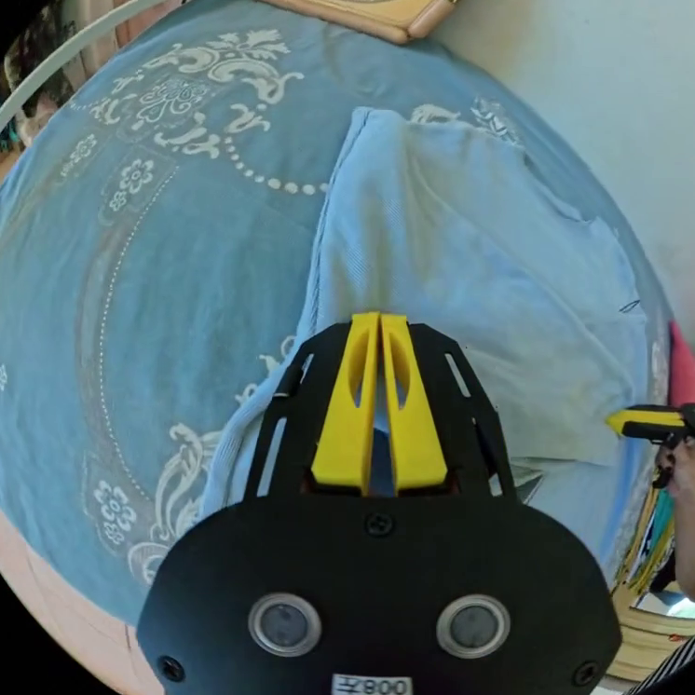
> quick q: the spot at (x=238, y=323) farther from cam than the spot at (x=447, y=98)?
no
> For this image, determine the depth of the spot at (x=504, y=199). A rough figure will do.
~21cm
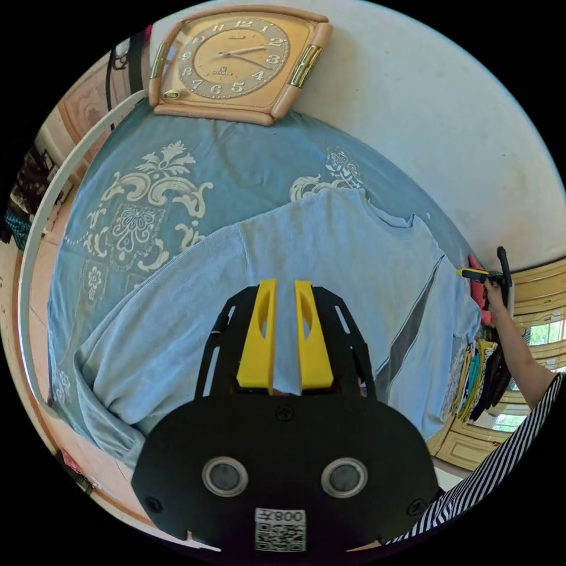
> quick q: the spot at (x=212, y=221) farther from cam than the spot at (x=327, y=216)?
no
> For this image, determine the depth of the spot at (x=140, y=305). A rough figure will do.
~16cm
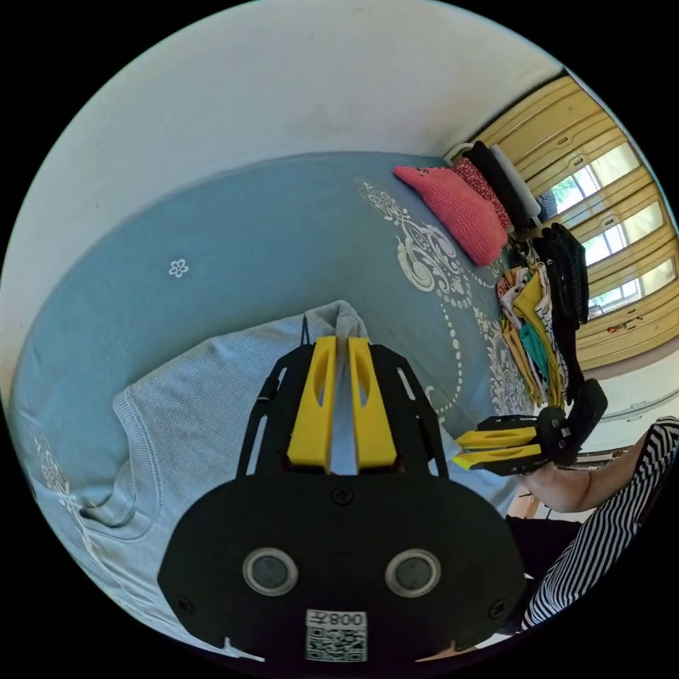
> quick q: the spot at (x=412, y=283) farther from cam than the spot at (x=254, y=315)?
yes
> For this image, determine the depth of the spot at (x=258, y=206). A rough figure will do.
~18cm
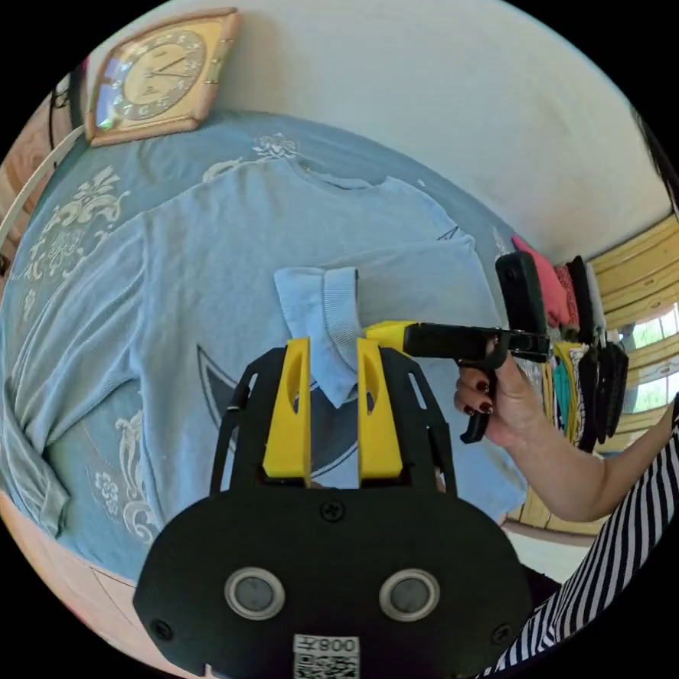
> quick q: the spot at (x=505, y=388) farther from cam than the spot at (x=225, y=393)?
no
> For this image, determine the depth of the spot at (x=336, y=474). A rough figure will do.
~22cm
